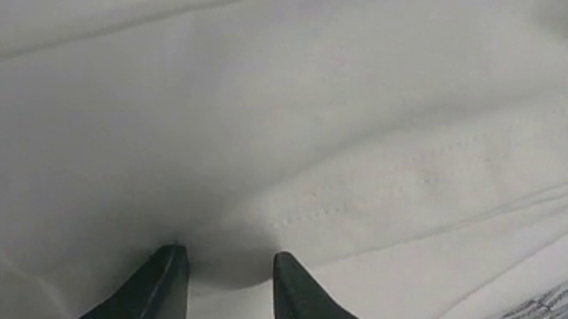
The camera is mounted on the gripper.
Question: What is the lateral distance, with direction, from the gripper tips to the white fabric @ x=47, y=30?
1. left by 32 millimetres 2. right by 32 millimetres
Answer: 1

